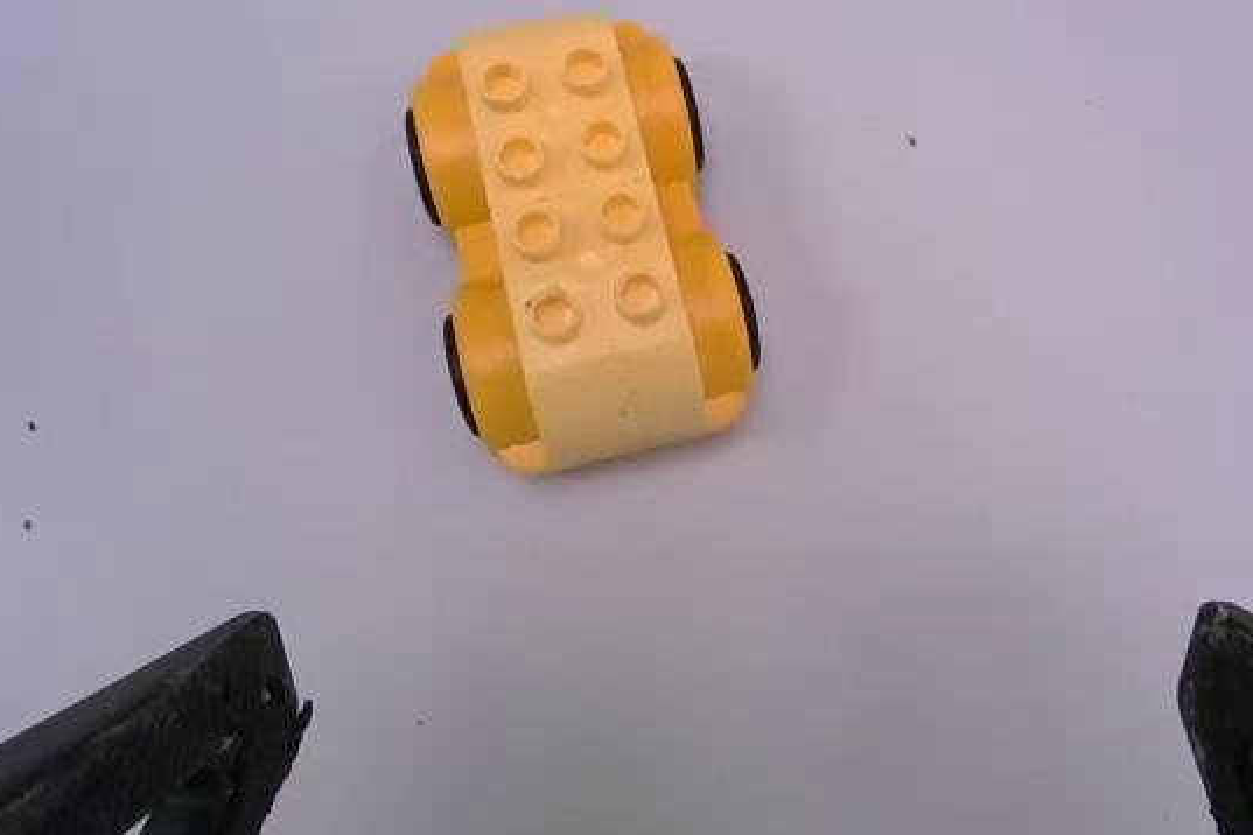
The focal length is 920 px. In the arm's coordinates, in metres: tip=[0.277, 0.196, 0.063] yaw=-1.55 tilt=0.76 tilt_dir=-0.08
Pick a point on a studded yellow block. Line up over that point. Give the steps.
Studded yellow block: at (603, 341)
Spot straight below the gripper: (698, 637)
Offset right in the picture ≈ -0.019 m
Offset up in the picture ≈ 0.052 m
Picture right, in the arm's axes = (cos(yaw), sin(yaw)) = (cos(-1.55), sin(-1.55)) = (0.021, -1.000)
Picture up, in the arm's axes = (-sin(yaw), cos(yaw)) = (1.000, 0.021)
Move = offset right * picture right + offset up * picture up = -0.019 * (0.021, -1.000) + 0.052 * (1.000, 0.021) = (0.052, 0.020) m
Target = tip + move = (0.277, 0.196) + (0.052, 0.020) = (0.329, 0.216) m
Distance to move = sqrt(0.052^2 + 0.020^2) = 0.056 m
Lined up to begin with (within 0.02 m)? 0.056 >= 0.02, so no
